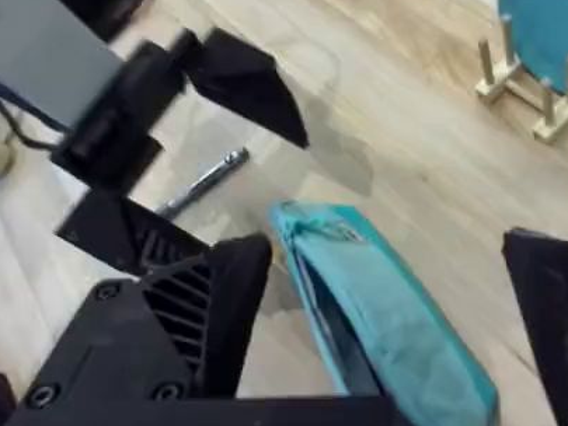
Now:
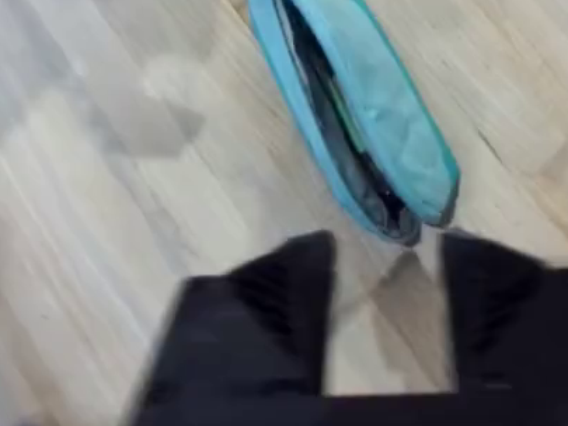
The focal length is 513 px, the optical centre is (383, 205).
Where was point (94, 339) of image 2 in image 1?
out of view
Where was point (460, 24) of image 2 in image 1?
[475, 247]
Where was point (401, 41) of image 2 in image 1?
[424, 269]
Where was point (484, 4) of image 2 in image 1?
[494, 227]
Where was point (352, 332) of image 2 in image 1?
out of view
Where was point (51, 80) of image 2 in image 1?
hidden
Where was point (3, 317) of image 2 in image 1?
out of view
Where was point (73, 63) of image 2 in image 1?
hidden
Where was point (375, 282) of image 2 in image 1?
out of view
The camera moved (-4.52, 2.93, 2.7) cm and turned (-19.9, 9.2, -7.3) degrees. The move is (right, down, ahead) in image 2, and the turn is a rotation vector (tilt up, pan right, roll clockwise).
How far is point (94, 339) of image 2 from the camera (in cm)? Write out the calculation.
Same point in image 1: out of view, so can't triangulate
Depth by eye ≈ 40.2 cm
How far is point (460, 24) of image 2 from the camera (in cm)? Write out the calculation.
Same point in image 1: (475, 247)
Lens distortion: small
Corrected for the turn = (475, 247) rotated by (19.9, -9.2, 7.3) degrees = (398, 73)
Parallax in x = 398 − 460 = -62 px
Pixels from centre = 398 − 383 = 15 px
Depth = (focal length × move right − pixels from centre × move ahead) / parallax = (513 × (-4.52) − 15 × 2.7) / (-62) = (-2318.76 − 40.5) / (-62) = -2359.26 / (-62) = 38.1 cm
